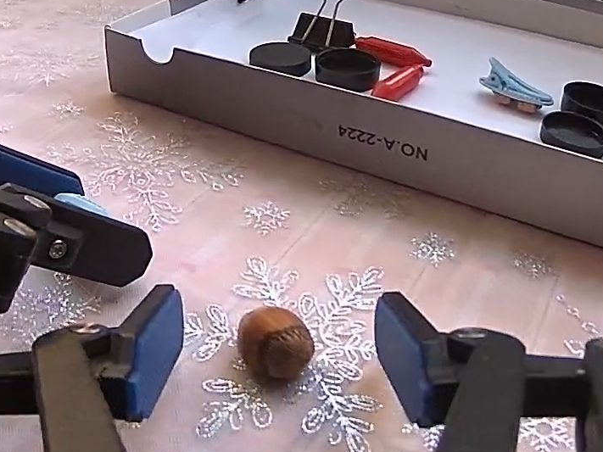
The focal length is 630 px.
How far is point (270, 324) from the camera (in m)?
0.163
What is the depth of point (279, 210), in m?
0.231
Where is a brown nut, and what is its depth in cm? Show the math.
Pixel: (276, 343)
Endpoints: (237, 346), (314, 346)
Apparent size = 314 − 237 = 77 px
Physical size ≈ 2.0 cm
Depth = focal length × physical size / apparent size = 630 × 2.0 / 77 = 16.4 cm
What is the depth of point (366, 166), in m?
0.248
